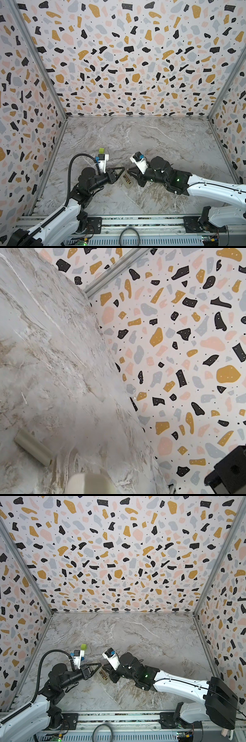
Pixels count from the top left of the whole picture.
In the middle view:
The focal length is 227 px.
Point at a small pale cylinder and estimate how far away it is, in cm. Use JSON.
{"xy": [32, 453], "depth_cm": 29.0}
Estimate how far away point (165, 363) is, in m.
0.785
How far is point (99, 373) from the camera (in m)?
0.620
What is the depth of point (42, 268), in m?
0.585
